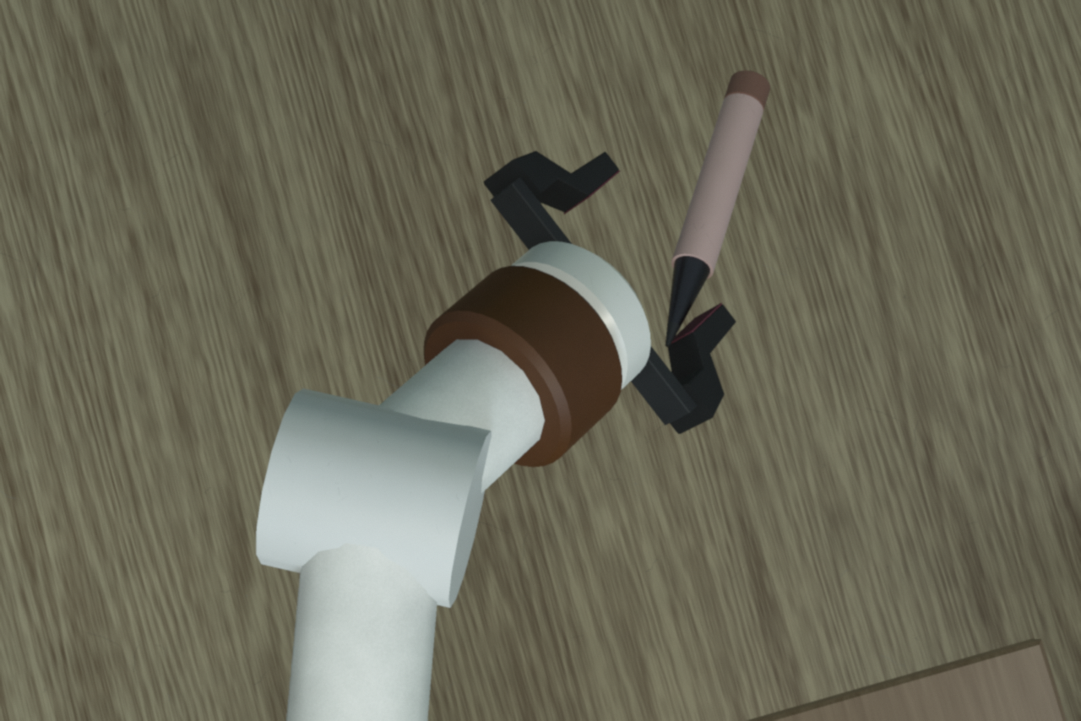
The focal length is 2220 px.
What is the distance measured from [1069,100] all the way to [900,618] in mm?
434

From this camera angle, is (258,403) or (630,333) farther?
(258,403)

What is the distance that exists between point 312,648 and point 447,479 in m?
0.077

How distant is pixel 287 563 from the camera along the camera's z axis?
2.657 feet

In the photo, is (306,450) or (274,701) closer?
(306,450)

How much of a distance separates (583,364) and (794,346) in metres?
0.929

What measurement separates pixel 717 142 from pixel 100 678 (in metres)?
0.964

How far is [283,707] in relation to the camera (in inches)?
68.79

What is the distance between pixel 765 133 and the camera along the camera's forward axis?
5.842 feet

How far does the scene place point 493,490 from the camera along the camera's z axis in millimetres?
1759

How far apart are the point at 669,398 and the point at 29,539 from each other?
0.992m

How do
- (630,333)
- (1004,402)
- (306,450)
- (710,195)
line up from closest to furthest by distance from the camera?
(306,450)
(630,333)
(710,195)
(1004,402)

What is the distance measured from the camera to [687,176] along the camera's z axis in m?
1.780

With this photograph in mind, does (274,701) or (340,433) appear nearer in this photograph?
(340,433)

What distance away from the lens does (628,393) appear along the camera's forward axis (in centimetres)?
176.2

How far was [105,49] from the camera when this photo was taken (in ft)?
5.960

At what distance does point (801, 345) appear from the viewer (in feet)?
5.772

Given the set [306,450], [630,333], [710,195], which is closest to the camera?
[306,450]

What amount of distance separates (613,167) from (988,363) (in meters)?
0.894

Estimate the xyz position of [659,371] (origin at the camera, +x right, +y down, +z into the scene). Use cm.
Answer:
(4.8, 0.5, 90.0)

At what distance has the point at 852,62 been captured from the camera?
1784 mm

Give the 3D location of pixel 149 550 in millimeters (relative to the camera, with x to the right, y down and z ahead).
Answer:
(-311, 152, 1767)

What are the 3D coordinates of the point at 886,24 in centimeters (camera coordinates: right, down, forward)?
(27.8, -27.0, 178.6)
